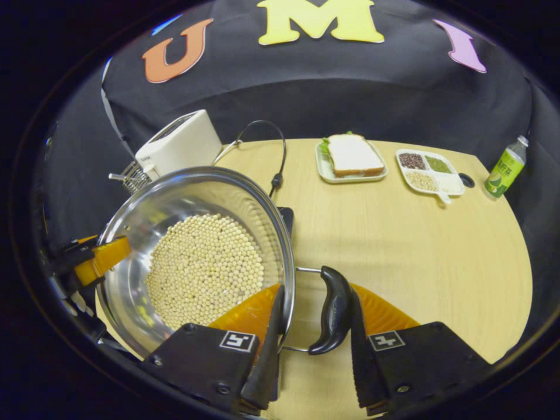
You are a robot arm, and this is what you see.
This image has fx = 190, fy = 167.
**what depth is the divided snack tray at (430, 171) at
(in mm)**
Around 321 mm.

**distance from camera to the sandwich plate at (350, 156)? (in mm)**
Around 360 mm.

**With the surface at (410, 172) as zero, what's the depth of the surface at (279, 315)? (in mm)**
Around -236 mm.

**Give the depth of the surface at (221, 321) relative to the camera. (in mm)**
Around 82 mm.

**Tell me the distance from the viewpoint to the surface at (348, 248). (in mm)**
Around 278 mm.

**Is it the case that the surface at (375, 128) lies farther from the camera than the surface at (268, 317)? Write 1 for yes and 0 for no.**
1

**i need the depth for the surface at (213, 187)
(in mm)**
Around 208 mm.

